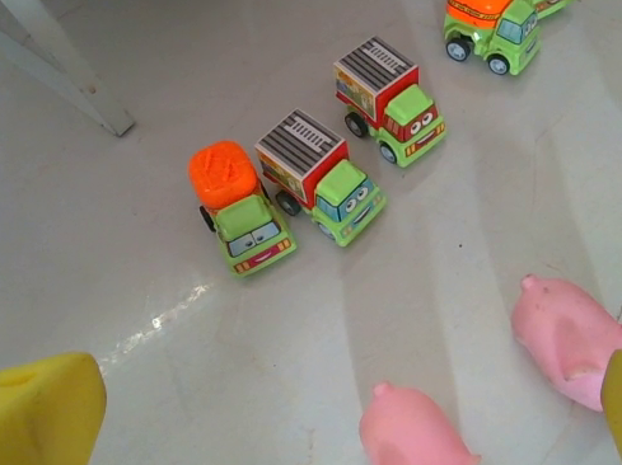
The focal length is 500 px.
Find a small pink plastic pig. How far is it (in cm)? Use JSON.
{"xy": [420, 458], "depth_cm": 15.0}
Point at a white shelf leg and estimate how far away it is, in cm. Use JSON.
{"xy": [78, 84], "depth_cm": 22.7}
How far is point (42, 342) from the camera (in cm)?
21.0
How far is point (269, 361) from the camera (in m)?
0.20
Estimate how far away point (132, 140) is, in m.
0.26
